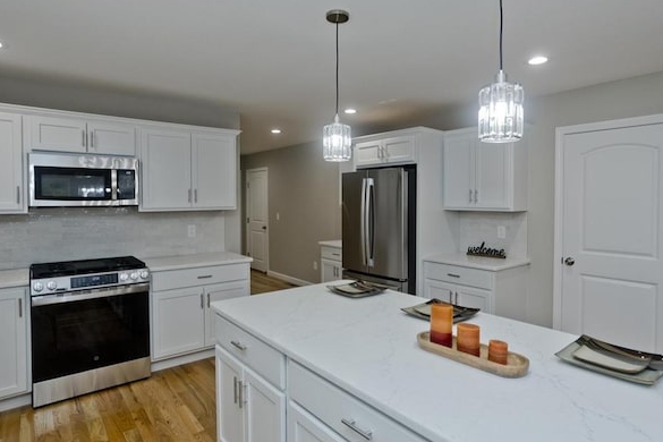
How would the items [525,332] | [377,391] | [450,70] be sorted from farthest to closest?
1. [450,70]
2. [525,332]
3. [377,391]

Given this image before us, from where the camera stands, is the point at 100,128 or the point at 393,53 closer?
the point at 393,53

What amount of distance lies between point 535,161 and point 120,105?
3.82 meters

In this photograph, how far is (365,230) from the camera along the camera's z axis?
158 inches

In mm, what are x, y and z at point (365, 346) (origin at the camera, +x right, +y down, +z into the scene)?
(132, 480, 1529)

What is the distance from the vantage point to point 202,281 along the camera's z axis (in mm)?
3534

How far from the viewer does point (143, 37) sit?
2329 millimetres

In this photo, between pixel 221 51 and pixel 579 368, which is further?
pixel 221 51

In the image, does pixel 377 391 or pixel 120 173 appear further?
pixel 120 173

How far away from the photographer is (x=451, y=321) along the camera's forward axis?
4.89 feet

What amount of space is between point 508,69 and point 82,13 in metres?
2.69

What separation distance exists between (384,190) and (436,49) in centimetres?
160

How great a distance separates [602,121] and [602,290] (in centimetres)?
139

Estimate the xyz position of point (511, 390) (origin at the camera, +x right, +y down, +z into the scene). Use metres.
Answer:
(0.53, 0.50, 1.17)

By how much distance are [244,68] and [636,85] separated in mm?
2997

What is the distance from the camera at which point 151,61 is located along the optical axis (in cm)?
272

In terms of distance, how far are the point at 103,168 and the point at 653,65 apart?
4.20 meters

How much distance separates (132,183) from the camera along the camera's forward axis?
3370mm

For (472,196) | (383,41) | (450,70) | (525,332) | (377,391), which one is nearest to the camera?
(377,391)

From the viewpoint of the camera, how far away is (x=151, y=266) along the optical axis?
3.30 m

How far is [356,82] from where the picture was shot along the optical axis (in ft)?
10.5

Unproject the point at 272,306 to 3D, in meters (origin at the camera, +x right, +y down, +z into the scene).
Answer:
(-0.31, 0.45, 2.09)

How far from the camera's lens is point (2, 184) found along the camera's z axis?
2.88m
